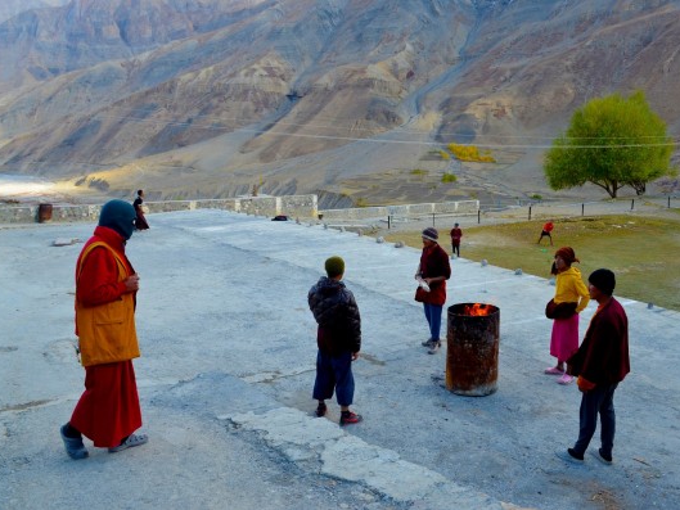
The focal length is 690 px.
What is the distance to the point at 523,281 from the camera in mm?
11199

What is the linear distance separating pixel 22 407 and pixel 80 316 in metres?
1.75

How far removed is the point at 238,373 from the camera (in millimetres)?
6894

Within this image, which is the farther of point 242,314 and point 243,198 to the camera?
point 243,198

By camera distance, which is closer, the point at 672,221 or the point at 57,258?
the point at 57,258

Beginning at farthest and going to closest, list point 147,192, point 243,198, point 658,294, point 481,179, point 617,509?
point 147,192 → point 481,179 → point 243,198 → point 658,294 → point 617,509

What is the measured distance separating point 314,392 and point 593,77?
81215mm

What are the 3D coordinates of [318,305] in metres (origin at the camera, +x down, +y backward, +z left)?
(0.40, -5.57, 0.18)

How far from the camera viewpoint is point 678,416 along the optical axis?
6.05m

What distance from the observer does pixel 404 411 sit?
5925 mm

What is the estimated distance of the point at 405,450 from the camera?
517cm

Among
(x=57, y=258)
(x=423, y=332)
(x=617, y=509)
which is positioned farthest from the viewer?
(x=57, y=258)

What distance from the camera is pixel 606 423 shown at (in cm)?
503

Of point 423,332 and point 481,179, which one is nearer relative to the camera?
point 423,332

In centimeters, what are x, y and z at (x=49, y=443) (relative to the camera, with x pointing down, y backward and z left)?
(134, -495, 206)

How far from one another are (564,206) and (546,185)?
18847mm

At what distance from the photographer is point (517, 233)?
101 ft

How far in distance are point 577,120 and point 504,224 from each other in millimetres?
17032

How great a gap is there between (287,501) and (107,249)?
6.47 feet

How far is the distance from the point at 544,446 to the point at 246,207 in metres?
23.3

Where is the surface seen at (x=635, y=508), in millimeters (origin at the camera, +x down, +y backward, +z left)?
(1633, -4432, -1906)

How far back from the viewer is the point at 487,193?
52870 millimetres

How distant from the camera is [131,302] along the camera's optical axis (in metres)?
4.74
